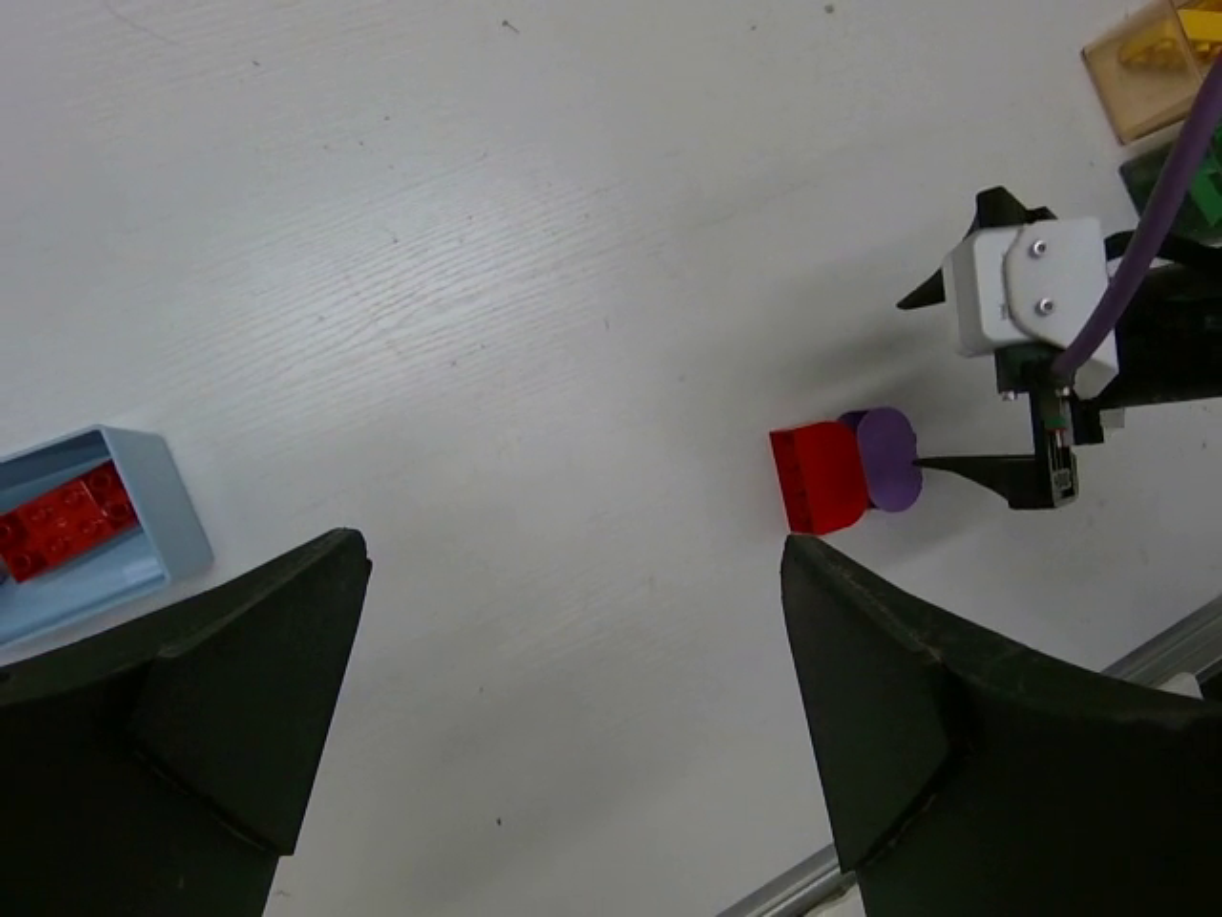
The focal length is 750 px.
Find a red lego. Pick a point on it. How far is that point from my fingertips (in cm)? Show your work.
Where the fingertips would meet: pixel (569, 550), depth ≈ 14.9 cm
Red lego: pixel (86, 511), depth ≈ 35.3 cm
Forward = object depth - fingertip depth = 35.3 - 14.9 = 20.4 cm
Right of the fingertips ≈ -23.7 cm
Down from the fingertips ≈ 0.5 cm
Total distance = √(forward² + right² + down²) = √(20.4² + (-23.7)² + 0.5²) = 31.3 cm
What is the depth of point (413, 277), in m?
0.41
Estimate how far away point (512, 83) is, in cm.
42.4
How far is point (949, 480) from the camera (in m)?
0.49
